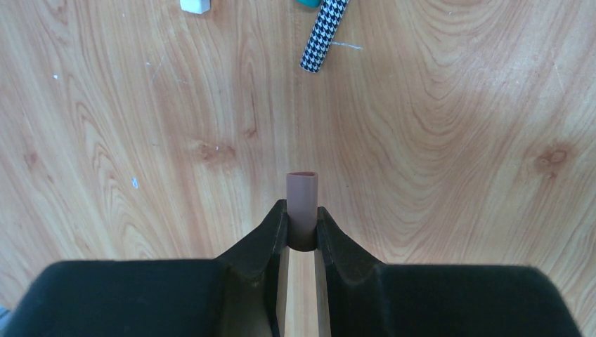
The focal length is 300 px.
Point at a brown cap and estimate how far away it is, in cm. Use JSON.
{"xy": [301, 182], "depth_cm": 11.3}
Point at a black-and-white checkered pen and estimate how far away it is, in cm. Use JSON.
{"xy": [321, 47], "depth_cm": 12.6}
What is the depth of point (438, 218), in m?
0.157
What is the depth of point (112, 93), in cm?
18.6
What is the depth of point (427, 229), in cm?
16.2
